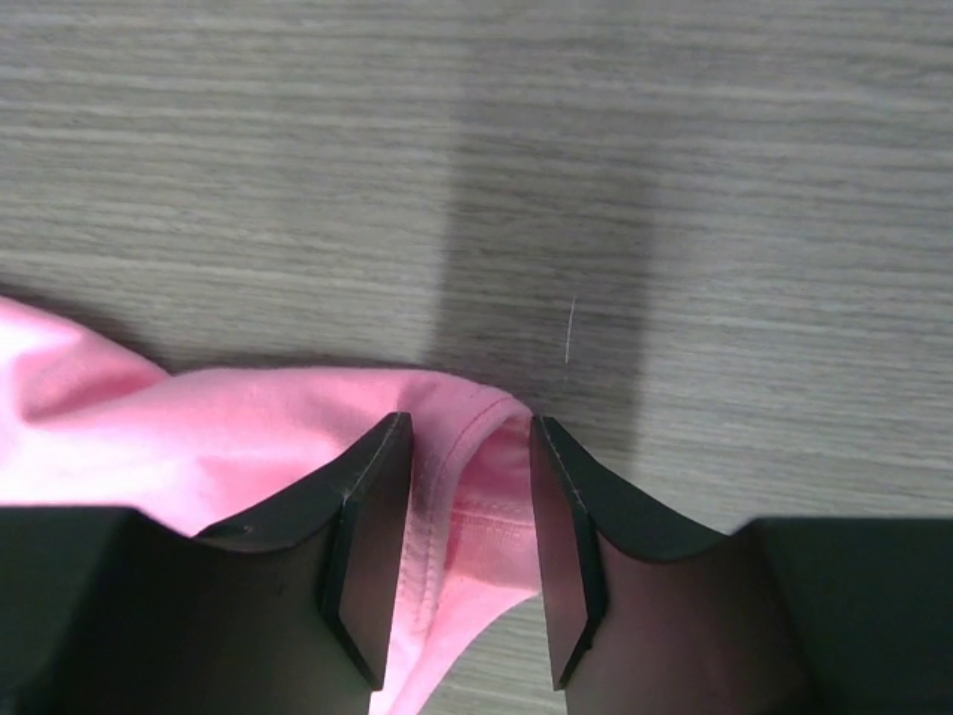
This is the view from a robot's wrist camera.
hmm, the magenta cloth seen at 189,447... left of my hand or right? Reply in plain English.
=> Left.
